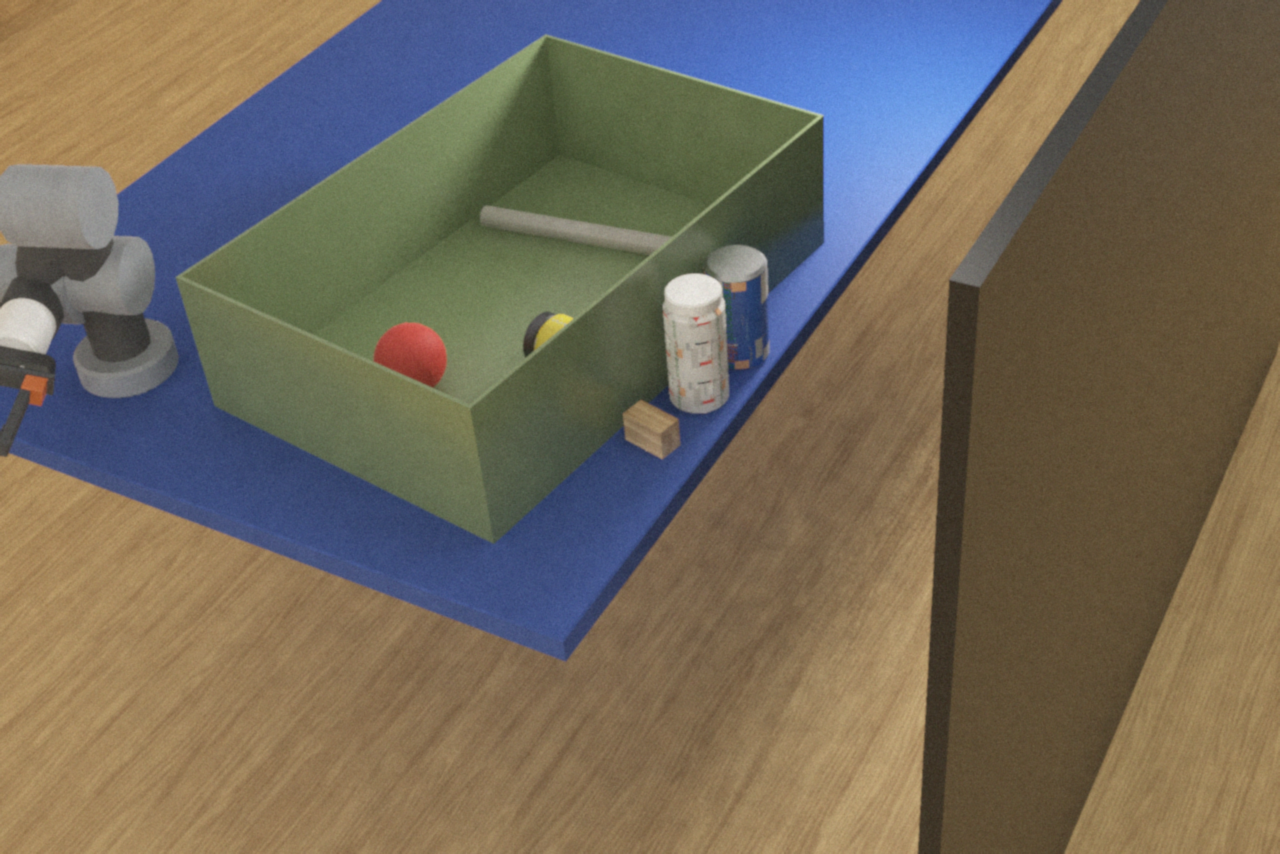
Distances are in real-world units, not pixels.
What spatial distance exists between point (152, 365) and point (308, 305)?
0.181m

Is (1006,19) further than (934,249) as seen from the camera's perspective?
No

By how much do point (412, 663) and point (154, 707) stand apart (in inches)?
14.82

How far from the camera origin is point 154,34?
4.134 metres

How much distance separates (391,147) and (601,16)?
0.670m

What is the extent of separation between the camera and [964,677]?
131.7cm

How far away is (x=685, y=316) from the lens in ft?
5.495

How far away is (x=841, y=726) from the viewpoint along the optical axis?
91.75 inches

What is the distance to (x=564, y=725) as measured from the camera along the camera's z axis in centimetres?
236.8

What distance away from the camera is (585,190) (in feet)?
6.900

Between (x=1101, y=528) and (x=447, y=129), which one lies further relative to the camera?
(x=447, y=129)

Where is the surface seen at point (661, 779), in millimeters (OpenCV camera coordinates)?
(29, 477, 2283)

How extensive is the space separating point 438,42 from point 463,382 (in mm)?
811

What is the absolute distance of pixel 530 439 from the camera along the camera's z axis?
5.311 ft

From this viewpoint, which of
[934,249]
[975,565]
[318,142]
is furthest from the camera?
[934,249]

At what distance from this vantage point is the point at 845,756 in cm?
229.0

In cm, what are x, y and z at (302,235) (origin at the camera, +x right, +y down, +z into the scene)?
(-36.8, -20.9, 184.1)
